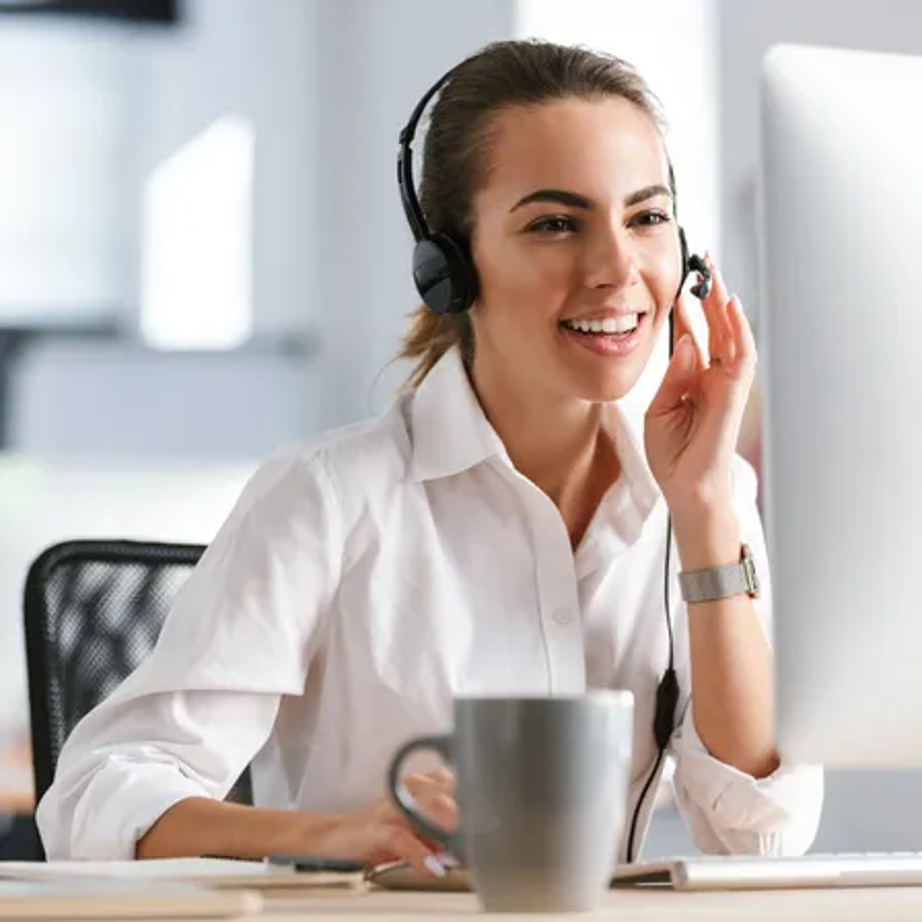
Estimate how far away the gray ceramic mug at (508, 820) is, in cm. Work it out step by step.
Edge pixels: (387, 782), (628, 782)
True size ≈ 12.0 cm
Size in pixels = 628 − 387 = 241 px
Focal length ≈ 3460 px
Depth = focal length × true size / size in pixels = 3460 × 12.0 / 241 = 172.3 cm
